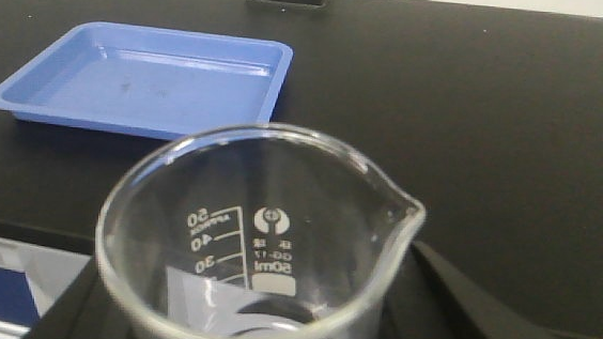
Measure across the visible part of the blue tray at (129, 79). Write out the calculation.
True span ≈ 32.6 cm
Edges: (22, 67), (276, 96)
Span in the image = √((276 − 22)² + (96 − 67)²) = 256 px
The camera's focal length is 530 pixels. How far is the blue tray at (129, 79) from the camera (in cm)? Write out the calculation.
Depth = focal length × true span / span in the image = 530 × 32.6 / 256 = 67.5 cm
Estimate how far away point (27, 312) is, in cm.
62.6
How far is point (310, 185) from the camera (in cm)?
12.3
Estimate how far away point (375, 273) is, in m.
0.095
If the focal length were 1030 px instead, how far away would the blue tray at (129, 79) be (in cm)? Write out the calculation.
Depth = focal length × true span / span in the image = 1030 × 32.6 / 256 = 131.2 cm
